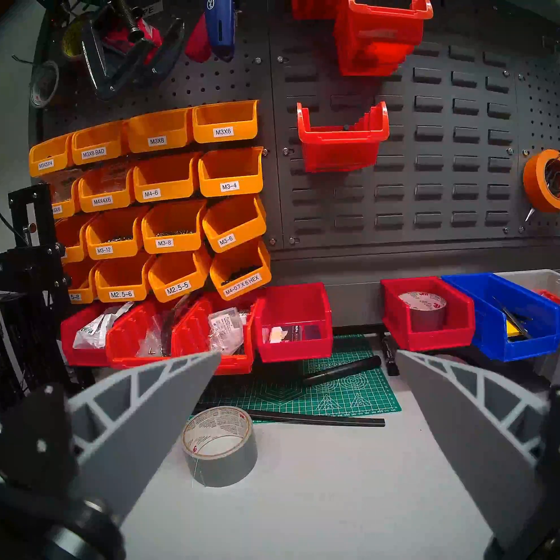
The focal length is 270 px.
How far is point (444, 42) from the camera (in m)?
0.40
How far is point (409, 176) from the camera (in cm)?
46.8
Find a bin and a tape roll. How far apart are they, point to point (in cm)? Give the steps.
Bin: at (245, 212), depth ≈ 45.5 cm
Tape roll: at (218, 438), depth ≈ 34.8 cm
Difference in the image plane ≈ 32.6 cm
Depth difference = 45.5 - 34.8 = 10.7 cm
Straight-line distance = √(difference in the image plane² + depth difference²) = √(32.6² + 10.7²) = 34.3 cm
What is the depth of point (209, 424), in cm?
34.8
